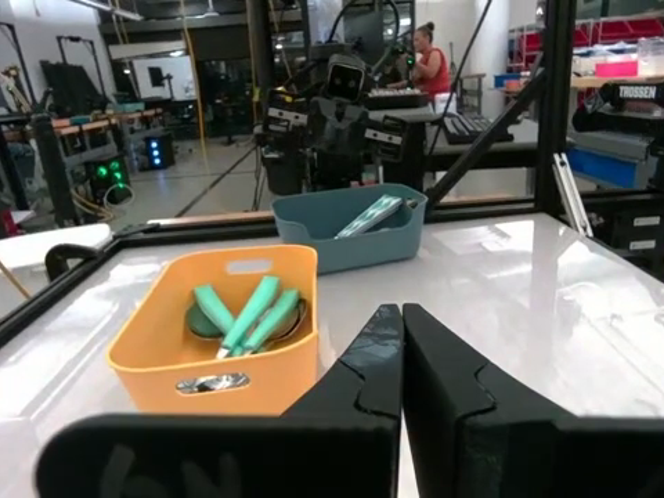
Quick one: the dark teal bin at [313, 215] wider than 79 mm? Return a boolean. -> true
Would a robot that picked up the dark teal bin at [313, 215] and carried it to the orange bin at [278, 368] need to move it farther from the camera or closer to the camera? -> closer
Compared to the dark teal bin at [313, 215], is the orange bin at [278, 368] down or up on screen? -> down
